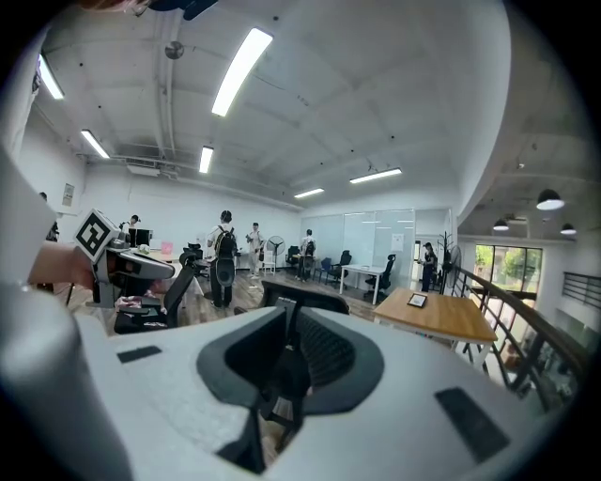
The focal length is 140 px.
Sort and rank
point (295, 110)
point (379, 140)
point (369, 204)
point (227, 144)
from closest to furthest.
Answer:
point (295, 110)
point (379, 140)
point (227, 144)
point (369, 204)

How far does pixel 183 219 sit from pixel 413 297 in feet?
17.692

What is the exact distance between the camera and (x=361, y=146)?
306.9 cm

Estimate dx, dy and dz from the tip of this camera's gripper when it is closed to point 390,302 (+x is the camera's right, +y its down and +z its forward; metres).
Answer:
(0.943, 0.572, 1.069)

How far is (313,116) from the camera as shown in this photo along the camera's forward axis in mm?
2345

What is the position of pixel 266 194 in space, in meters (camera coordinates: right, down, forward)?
(-1.050, -1.621, 4.959)

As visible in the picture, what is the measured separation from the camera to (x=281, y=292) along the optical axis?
0.432 m

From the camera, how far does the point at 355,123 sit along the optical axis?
2381mm

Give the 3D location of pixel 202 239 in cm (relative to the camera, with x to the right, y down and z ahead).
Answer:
(-292.3, -1.4, 400.9)

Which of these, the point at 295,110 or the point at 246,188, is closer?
the point at 295,110

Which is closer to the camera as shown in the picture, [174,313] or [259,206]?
[174,313]

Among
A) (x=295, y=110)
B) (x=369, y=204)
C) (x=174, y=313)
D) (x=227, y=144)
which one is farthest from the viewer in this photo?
(x=369, y=204)

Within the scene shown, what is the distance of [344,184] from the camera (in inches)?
186.95

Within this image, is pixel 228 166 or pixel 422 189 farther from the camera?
pixel 228 166

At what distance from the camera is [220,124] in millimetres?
2426

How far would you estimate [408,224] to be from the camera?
3216 mm

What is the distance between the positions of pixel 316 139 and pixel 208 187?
11.973 feet

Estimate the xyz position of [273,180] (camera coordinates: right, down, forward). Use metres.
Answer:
(-0.828, -2.272, 5.213)

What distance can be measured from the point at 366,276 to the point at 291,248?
3070 millimetres

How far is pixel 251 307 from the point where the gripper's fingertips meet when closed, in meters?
2.785

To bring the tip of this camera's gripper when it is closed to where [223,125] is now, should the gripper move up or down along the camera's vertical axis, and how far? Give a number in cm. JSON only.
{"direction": "up", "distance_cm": 263.1}

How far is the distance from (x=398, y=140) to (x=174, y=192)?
244.21 inches

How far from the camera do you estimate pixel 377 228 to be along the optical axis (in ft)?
12.586

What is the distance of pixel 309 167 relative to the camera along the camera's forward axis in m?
4.393

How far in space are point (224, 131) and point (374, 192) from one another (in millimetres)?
4439

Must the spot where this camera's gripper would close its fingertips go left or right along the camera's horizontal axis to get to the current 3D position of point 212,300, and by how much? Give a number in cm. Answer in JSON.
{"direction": "left", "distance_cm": 162.8}

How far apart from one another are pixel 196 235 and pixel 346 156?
199.19 inches
